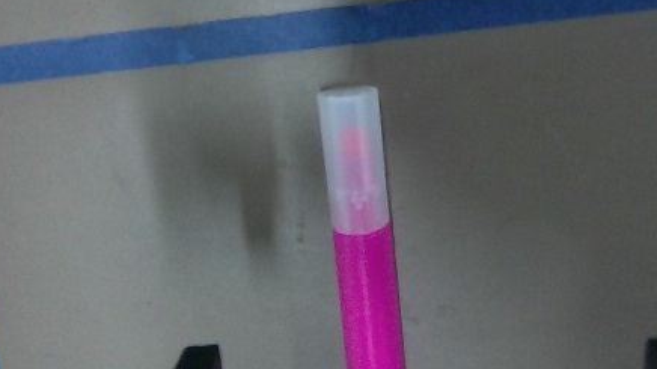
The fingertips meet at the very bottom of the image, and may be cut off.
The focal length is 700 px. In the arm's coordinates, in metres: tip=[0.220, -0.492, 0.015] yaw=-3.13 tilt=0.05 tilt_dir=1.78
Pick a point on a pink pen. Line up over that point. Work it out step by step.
Pink pen: at (348, 109)
Going straight down, the gripper lands at: (418, 293)
Error right in the picture ≈ -0.017 m
Error up in the picture ≈ 0.054 m
Picture right, in the arm's axes = (cos(yaw), sin(yaw)) = (cos(-3.13), sin(-3.13)) = (-1.000, -0.012)
Picture up, in the arm's axes = (-sin(yaw), cos(yaw)) = (0.012, -1.000)
Move = error right × picture right + error up × picture up = -0.017 × (-1.000, -0.012) + 0.054 × (0.012, -1.000) = (0.018, -0.054) m
Goal = tip + move = (0.220, -0.492) + (0.018, -0.054) = (0.238, -0.546) m
Length of the move = √(0.018² + (-0.054)²) = 0.057 m
Lined up before the move (within 0.02 m)? 0.057 ≥ 0.02, so no
